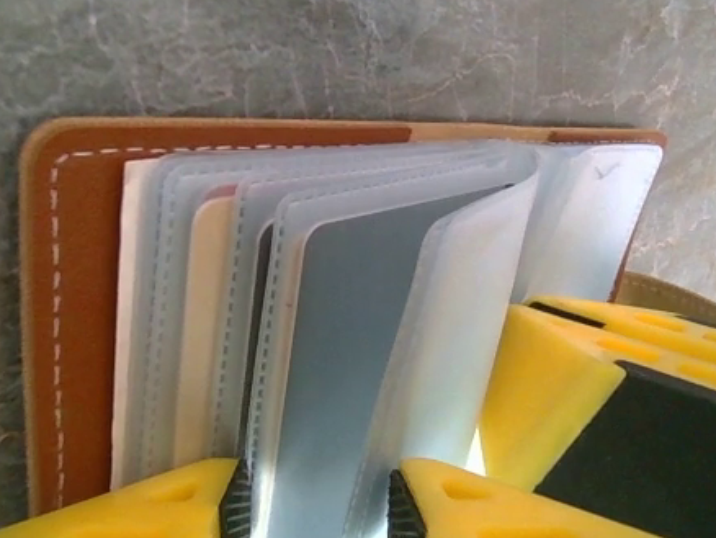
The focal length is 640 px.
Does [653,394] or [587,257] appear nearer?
[653,394]

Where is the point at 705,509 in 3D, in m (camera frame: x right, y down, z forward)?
(0.050, 0.035, 0.098)

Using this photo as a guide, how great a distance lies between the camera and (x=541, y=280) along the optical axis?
152mm

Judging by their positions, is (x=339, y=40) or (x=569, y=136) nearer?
(x=339, y=40)

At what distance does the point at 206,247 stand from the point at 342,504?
47 millimetres

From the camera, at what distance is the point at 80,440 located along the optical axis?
3.23 inches

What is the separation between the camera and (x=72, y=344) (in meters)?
0.076

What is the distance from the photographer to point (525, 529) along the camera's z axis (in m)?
0.073

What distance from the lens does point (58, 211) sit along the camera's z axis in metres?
0.069

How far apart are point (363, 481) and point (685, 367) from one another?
0.058 metres

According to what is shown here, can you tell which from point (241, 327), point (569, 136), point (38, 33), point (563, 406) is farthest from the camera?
point (569, 136)

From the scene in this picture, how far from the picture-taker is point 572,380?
11.0cm

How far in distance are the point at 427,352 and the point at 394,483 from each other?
0.065 ft

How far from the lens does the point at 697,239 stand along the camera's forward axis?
0.243m

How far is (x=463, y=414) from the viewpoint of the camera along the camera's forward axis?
0.395 feet

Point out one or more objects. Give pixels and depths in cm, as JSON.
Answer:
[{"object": "card holder", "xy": [64, 280], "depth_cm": 7.2}]

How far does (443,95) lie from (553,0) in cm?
3.2

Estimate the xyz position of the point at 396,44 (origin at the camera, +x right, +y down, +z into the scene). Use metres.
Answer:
(0.006, -0.034, 0.098)
